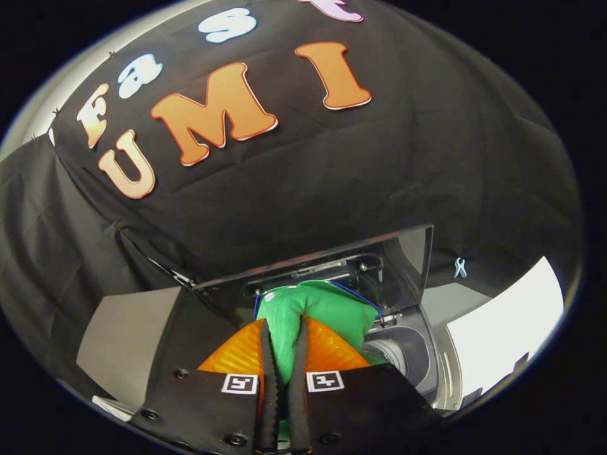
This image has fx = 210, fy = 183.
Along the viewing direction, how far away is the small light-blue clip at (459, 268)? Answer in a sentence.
The small light-blue clip at (459, 268) sits about 0.994 meters away.
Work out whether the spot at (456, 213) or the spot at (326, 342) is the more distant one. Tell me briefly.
the spot at (456, 213)
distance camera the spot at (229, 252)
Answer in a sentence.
That's 0.978 meters.
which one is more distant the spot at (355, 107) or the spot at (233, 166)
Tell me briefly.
Looks like the spot at (233, 166).
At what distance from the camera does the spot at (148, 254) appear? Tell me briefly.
Depth: 0.938 meters.
